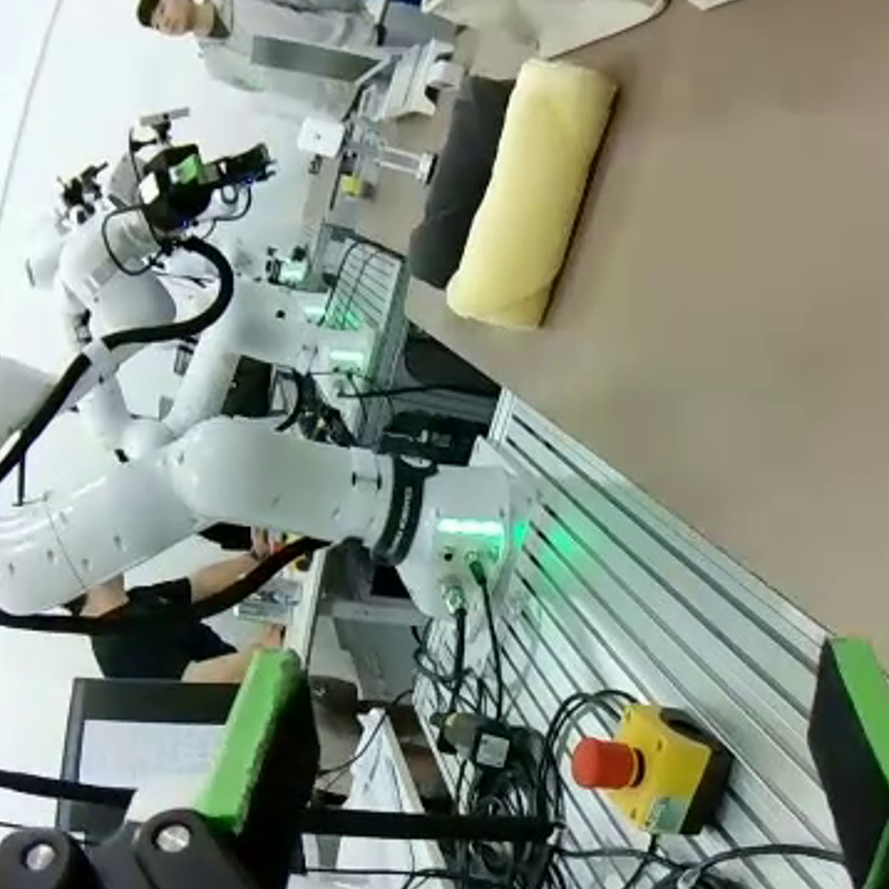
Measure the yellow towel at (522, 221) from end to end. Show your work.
Physical size ≈ 20.8 cm
Opposite edges: (489, 321), (575, 65)
Size in the image = √((575 − 489)² + (321 − 65)²) = 270 px
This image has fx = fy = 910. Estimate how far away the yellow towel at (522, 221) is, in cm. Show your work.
Depth = focal length × physical size / size in the image = 910 × 20.8 / 270 = 70.1 cm
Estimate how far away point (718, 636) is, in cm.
67.5
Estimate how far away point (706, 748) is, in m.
0.62
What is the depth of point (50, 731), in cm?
364.7
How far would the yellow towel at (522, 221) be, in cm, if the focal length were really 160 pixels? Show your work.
Depth = focal length × physical size / size in the image = 160 × 20.8 / 270 = 12.3 cm
